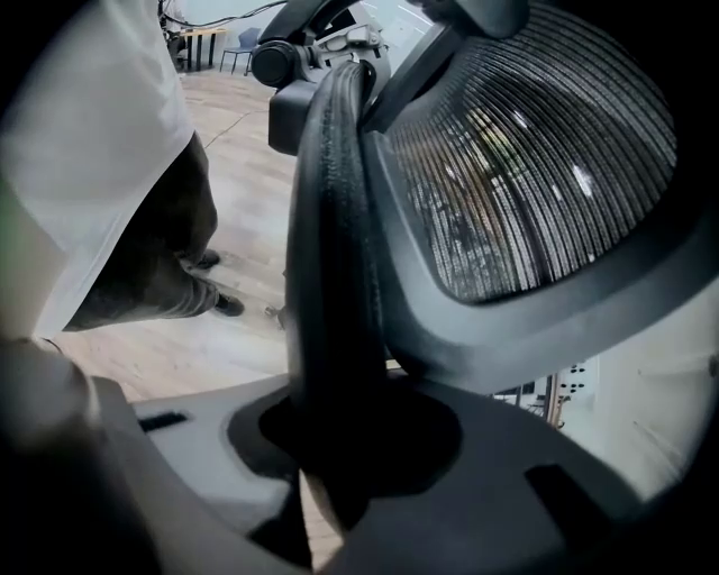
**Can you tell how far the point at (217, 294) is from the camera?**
0.747 meters

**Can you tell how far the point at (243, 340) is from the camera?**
0.849 meters

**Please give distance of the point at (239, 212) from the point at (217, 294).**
0.617 meters

